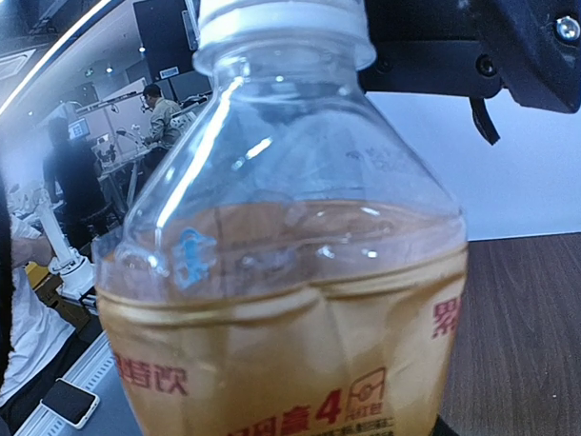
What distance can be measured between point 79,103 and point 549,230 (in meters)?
4.417

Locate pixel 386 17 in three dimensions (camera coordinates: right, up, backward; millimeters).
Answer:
(33, 71, -96)

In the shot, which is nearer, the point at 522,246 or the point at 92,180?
the point at 522,246

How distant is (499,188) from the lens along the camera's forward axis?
1.835 ft

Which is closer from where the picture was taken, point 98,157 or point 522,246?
point 522,246

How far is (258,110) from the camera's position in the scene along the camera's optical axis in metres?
0.060

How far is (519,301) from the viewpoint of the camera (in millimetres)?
422

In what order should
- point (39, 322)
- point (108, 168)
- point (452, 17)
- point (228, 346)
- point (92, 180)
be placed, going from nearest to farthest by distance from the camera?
1. point (228, 346)
2. point (452, 17)
3. point (39, 322)
4. point (92, 180)
5. point (108, 168)

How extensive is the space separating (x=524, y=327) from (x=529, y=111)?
0.389 m

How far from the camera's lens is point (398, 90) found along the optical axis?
10.9 cm

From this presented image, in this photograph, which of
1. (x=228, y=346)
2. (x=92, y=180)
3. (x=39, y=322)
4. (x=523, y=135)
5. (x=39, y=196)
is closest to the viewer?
(x=228, y=346)

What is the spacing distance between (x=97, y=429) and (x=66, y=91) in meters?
4.445

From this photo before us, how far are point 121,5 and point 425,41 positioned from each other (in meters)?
4.247

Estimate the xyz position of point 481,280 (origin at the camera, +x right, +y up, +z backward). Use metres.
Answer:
(0.336, -0.111, -0.495)

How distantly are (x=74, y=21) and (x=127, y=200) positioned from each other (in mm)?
2477

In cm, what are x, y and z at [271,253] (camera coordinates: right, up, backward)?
(-0.3, -0.6, -5.3)

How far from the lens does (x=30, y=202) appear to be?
735 millimetres

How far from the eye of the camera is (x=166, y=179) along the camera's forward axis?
6.1 cm

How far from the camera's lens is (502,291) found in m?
0.453

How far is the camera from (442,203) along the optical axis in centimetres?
6.1

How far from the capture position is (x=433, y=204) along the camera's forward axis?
0.060 metres

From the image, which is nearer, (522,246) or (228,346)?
(228,346)

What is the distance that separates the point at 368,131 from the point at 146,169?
374.2cm
